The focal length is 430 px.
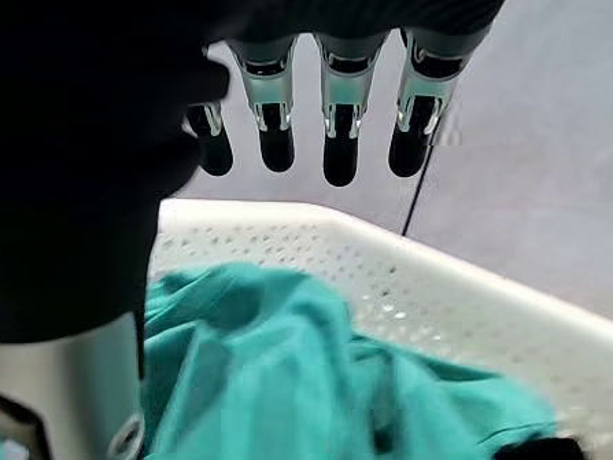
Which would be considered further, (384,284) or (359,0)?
(384,284)

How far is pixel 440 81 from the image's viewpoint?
0.133 meters

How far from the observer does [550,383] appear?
0.844 ft

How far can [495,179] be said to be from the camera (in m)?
0.504

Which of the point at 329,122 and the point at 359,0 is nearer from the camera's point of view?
the point at 359,0

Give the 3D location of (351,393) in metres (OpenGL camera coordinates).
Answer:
(0.017, -0.060, -0.152)

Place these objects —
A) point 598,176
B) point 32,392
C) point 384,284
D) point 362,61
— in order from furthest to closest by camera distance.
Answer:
point 598,176 → point 384,284 → point 362,61 → point 32,392

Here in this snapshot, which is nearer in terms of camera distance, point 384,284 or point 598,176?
point 384,284

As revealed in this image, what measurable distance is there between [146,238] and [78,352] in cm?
1.9

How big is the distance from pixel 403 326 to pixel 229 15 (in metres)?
0.282

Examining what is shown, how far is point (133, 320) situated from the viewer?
67 millimetres

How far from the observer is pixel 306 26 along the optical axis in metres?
0.089

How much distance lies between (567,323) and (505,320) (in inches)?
1.35

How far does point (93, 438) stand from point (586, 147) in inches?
20.42

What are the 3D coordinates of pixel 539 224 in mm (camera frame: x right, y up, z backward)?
(257, 5, -476)

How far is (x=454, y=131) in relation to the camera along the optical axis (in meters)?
0.533

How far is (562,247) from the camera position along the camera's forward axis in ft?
1.515

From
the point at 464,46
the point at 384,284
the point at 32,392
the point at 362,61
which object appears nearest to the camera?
the point at 32,392

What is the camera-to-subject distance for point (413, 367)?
0.147 m

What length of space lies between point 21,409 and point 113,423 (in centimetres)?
1.3

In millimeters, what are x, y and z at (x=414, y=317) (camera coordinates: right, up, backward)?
(79, -64, -307)

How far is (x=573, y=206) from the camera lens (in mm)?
459

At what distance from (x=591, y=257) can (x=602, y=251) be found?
0.036 ft
